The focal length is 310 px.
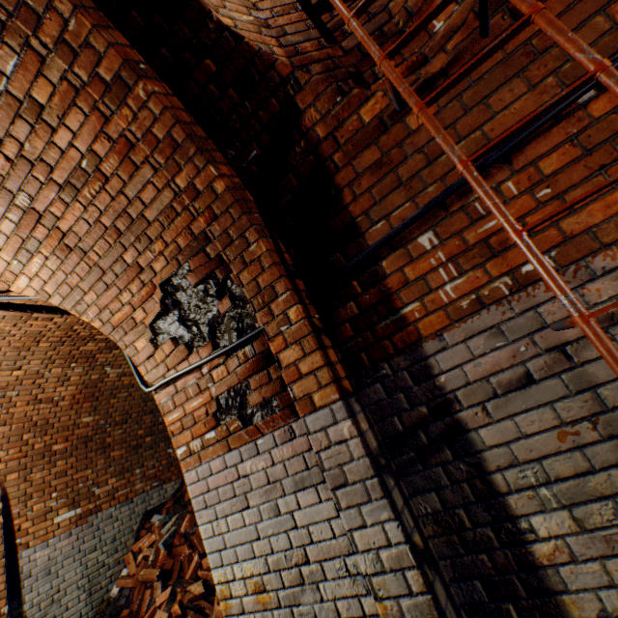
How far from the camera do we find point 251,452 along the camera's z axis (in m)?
2.03

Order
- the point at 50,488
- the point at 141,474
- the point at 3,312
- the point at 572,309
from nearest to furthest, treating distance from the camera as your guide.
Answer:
the point at 572,309, the point at 3,312, the point at 50,488, the point at 141,474

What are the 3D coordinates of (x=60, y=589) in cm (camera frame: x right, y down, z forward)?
(-374, 422, 465)

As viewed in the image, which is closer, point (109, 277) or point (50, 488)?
point (109, 277)

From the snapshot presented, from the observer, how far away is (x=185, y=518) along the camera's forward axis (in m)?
5.11

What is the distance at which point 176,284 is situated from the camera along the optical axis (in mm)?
2277

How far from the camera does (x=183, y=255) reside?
86.1 inches

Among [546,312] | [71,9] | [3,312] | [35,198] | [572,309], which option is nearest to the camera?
[572,309]

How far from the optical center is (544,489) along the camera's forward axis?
4.18ft

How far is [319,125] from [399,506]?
1965 mm

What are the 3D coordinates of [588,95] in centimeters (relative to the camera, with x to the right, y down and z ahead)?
(115, -88, 127)

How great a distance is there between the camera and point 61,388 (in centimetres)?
521

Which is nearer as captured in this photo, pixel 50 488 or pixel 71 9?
pixel 71 9

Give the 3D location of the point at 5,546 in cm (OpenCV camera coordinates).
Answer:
(-435, 340, 443)

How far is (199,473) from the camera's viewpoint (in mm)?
2252

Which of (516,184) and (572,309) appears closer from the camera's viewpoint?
(572,309)

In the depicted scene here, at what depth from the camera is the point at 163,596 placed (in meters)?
4.11

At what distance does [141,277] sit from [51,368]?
402 centimetres

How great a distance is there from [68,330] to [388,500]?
16.1 ft

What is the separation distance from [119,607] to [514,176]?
7.68m

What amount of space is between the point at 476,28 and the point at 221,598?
353cm

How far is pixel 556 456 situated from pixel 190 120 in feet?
8.06

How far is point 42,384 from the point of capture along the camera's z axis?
4.96m
